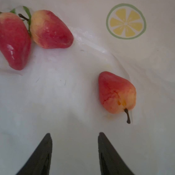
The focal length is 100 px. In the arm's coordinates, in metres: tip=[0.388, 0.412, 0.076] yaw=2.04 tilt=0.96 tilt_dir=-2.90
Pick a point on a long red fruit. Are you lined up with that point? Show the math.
Long red fruit: at (10, 40)
Where the gripper would land if lowered straight down: (60, 137)
Gap right in the image: about -0.079 m
Gap up in the image: about 0.106 m
Image right, in the arm's axes = (cos(yaw), sin(yaw)) = (cos(2.04), sin(2.04)) = (-0.452, 0.892)
Image up, in the arm's axes = (-sin(yaw), cos(yaw)) = (-0.892, -0.452)
Move = gap right * image right + gap up * image up = -0.079 * (-0.452, 0.892) + 0.106 * (-0.892, -0.452) = (-0.059, -0.118) m
New position = tip + move = (0.388, 0.412) + (-0.059, -0.118) = (0.329, 0.294) m
Length of the move = sqrt((-0.059)^2 + (-0.118)^2) = 0.132 m
Lined up (within 0.02 m)? 0.132 >= 0.02, so no
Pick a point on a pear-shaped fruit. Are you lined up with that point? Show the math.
Pear-shaped fruit: at (117, 93)
Where the gripper would land if lowered straight down: (60, 137)
Gap right in the image: about 0.075 m
Gap up in the image: about 0.055 m
Image right, in the arm's axes = (cos(yaw), sin(yaw)) = (cos(2.04), sin(2.04)) = (-0.452, 0.892)
Image up, in the arm's axes = (-sin(yaw), cos(yaw)) = (-0.892, -0.452)
Move = gap right * image right + gap up * image up = 0.075 * (-0.452, 0.892) + 0.055 * (-0.892, -0.452) = (-0.083, 0.042) m
New position = tip + move = (0.388, 0.412) + (-0.083, 0.042) = (0.305, 0.454) m
Length of the move = sqrt((-0.083)^2 + 0.042^2) = 0.093 m
Lined up (within 0.02 m)? 0.093 >= 0.02, so no
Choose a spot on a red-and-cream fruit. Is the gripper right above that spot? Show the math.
Red-and-cream fruit: at (50, 30)
Where the gripper would land if lowered straight down: (60, 137)
Gap right in the image: about -0.033 m
Gap up in the image: about 0.134 m
Image right, in the arm's axes = (cos(yaw), sin(yaw)) = (cos(2.04), sin(2.04)) = (-0.452, 0.892)
Image up, in the arm's axes = (-sin(yaw), cos(yaw)) = (-0.892, -0.452)
Move = gap right * image right + gap up * image up = -0.033 * (-0.452, 0.892) + 0.134 * (-0.892, -0.452) = (-0.105, -0.090) m
New position = tip + move = (0.388, 0.412) + (-0.105, -0.090) = (0.283, 0.322) m
Length of the move = sqrt((-0.105)^2 + (-0.090)^2) = 0.138 m
Lined up (within 0.02 m)? 0.138 >= 0.02, so no
